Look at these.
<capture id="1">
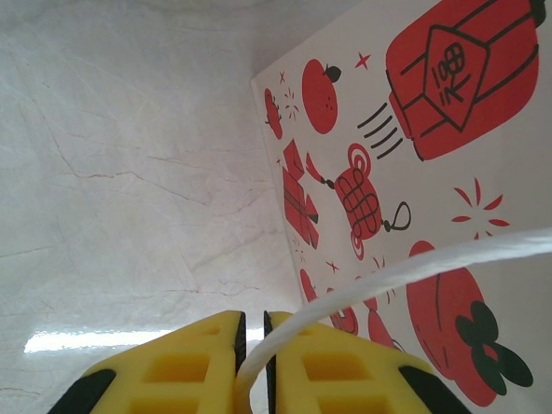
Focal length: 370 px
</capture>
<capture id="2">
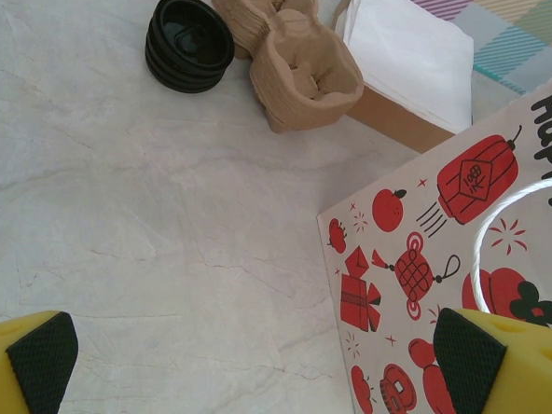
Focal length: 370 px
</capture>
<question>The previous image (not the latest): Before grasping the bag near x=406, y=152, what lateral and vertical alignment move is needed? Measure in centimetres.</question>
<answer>right by 5.4 and up by 2.8</answer>
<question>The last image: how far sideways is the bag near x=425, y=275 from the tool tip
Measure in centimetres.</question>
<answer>right by 12.6</answer>
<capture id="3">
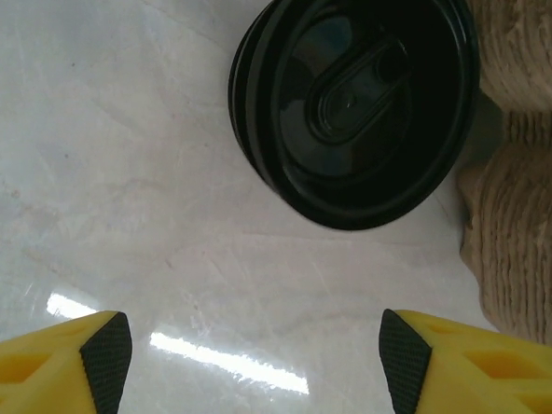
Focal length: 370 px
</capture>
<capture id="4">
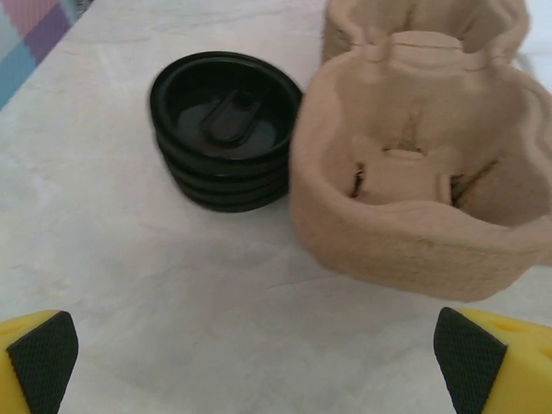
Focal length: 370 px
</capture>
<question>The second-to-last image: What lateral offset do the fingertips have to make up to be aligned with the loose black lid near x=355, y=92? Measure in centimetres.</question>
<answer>right by 3.8</answer>
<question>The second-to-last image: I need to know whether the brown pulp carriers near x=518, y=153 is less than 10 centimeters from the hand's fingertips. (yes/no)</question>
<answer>No.</answer>
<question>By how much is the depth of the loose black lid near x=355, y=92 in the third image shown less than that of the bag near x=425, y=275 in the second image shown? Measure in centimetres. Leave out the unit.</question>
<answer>12.8</answer>
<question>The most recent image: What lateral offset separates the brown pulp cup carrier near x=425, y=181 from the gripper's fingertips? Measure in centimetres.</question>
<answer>right by 8.4</answer>
